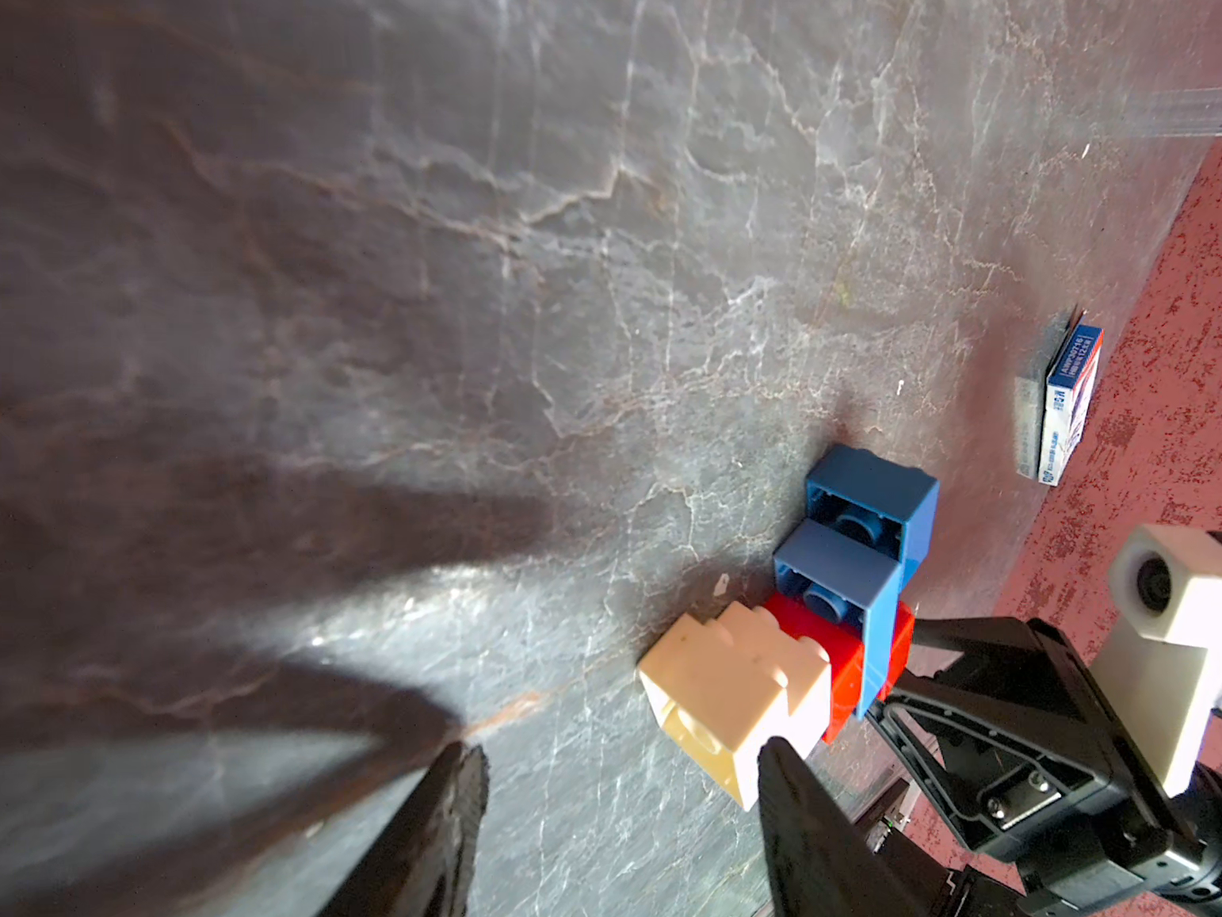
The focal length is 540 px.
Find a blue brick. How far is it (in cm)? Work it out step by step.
Location: (837, 575)
Edges: (802, 521), (889, 657)
Apparent size = √((889 − 802)² + (657 − 521)²) = 161 px
True size ≈ 5.0 cm
Depth = focal length × true size / apparent size = 540 × 5.0 / 161 = 16.8 cm
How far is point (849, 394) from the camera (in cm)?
16.9
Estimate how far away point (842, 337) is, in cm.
15.3
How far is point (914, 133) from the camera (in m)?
0.143
